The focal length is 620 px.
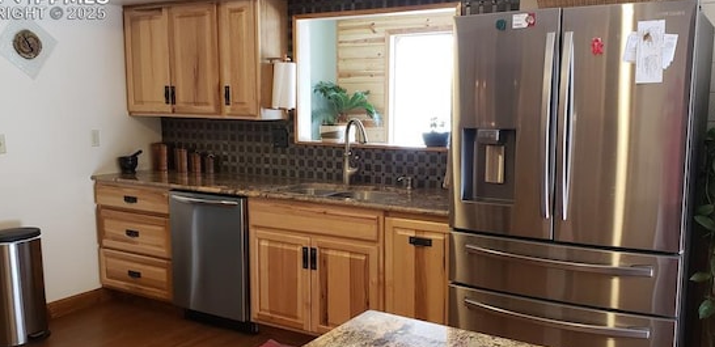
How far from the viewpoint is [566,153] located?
2.28 metres

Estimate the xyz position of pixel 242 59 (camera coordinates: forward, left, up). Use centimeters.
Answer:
(368, 68, 68)

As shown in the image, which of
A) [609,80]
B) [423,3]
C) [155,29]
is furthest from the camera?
[155,29]

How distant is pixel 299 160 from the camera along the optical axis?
396 cm

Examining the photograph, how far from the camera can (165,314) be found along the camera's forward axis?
12.8 ft

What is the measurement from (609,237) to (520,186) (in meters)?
0.37

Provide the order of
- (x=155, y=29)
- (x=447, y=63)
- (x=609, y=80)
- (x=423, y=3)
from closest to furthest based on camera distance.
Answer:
(x=609, y=80)
(x=423, y=3)
(x=155, y=29)
(x=447, y=63)

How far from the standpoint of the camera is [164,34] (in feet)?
13.1

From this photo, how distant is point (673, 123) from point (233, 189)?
2.24 m

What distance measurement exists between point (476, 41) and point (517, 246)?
0.83 metres

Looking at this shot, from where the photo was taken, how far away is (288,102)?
370 centimetres

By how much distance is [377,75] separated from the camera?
5.18m

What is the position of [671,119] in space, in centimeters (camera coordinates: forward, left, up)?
(211, -108, 18)

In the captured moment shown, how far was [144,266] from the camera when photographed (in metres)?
3.92

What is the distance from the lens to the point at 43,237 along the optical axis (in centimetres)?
381

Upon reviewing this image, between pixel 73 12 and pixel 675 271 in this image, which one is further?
pixel 73 12

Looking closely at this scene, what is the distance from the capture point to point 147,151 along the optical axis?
175 inches

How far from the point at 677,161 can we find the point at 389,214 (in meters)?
1.30

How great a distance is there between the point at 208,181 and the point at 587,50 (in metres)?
2.41

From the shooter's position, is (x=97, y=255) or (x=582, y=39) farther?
(x=97, y=255)

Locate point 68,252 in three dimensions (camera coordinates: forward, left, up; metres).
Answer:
(3.95, 1.84, -0.50)

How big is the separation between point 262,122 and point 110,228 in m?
1.21

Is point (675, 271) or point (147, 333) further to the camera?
point (147, 333)
